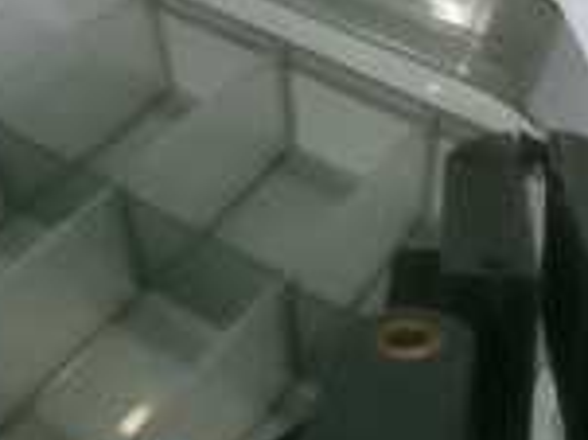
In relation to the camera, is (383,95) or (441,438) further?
(383,95)

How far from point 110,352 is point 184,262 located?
3.3 cm

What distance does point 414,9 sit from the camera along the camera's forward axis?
102 millimetres

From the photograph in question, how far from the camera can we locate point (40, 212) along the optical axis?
0.808 feet

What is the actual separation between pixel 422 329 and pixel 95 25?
0.681ft

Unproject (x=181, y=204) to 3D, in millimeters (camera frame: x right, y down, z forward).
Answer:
(-28, -5, 232)

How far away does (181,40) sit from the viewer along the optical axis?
10.72 inches

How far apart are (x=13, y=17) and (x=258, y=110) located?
0.08 metres

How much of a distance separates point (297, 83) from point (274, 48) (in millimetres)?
14

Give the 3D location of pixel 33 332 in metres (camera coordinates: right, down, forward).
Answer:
(-0.057, 0.025, 0.209)

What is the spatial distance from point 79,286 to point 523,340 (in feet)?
0.52

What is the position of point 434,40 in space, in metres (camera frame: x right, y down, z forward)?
(0.017, -0.022, 0.101)

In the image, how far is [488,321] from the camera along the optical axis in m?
0.07

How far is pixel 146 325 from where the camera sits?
231mm

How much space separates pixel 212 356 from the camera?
0.18m

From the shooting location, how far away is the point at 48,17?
0.27 meters

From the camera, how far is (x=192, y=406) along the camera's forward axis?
18.3 centimetres

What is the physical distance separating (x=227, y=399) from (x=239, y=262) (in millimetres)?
29

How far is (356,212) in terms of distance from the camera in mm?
204
